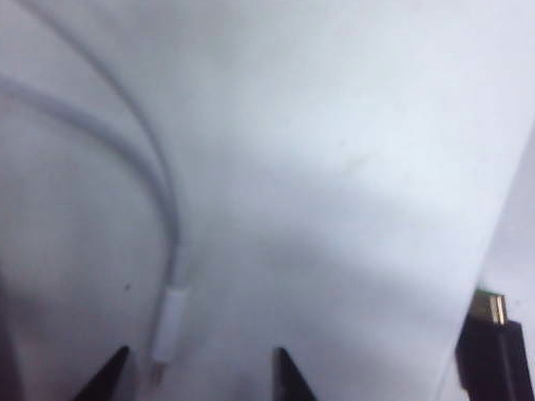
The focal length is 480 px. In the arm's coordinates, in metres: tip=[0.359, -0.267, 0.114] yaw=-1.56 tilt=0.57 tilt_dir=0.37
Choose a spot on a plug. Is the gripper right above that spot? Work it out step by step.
Plug: at (169, 319)
Spot straight below the gripper: (237, 314)
Gap right in the image ≈ -0.018 m
Gap up in the image ≈ -0.003 m
Image right, in the arm's axes = (cos(yaw), sin(yaw)) = (cos(-1.56), sin(-1.56)) = (0.011, -1.000)
Image up, in the arm's axes = (-sin(yaw), cos(yaw)) = (1.000, 0.011)
Move = gap right × image right + gap up × image up = -0.018 × (0.011, -1.000) + (-0.003) × (1.000, 0.011) = (-0.003, 0.018) m
New position = tip + move = (0.359, -0.267) + (-0.003, 0.018) = (0.356, -0.249) m
Length of the move = √((-0.003)² + 0.018²) = 0.018 m
Lined up (within 0.02 m)? 0.018 < 0.02, so yes
